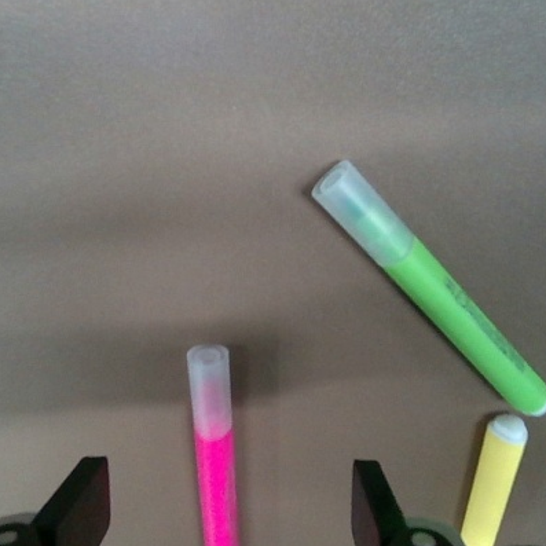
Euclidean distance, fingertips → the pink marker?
I'd put it at 0.06 m.
